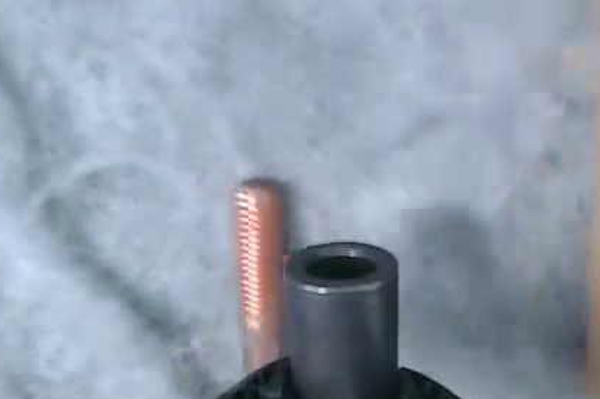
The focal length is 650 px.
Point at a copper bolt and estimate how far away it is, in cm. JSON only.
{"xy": [257, 199], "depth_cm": 13.4}
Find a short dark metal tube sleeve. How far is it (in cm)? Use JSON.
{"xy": [342, 285], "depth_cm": 10.1}
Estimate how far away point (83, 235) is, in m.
0.14
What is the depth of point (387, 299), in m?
0.10
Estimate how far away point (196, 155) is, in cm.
13.4
